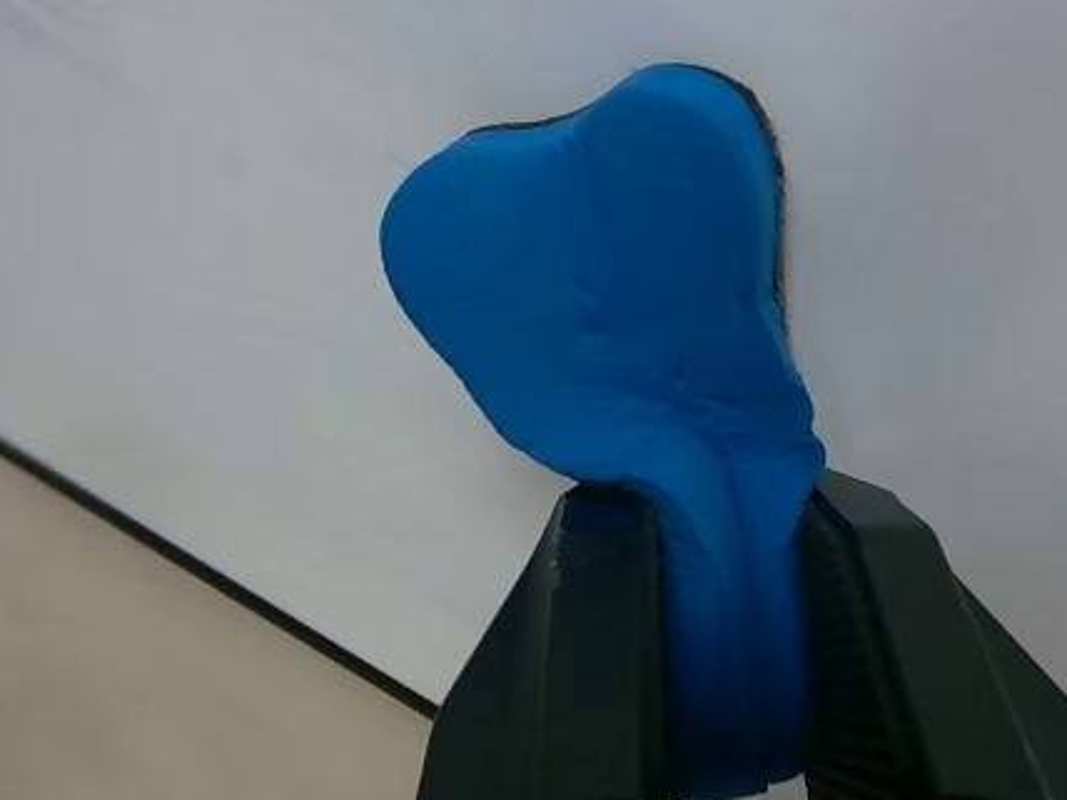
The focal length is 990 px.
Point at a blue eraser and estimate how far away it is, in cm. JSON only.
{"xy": [582, 260], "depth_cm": 8.7}
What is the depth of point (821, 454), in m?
0.088
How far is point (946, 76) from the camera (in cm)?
8.9
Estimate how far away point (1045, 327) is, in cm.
9.8
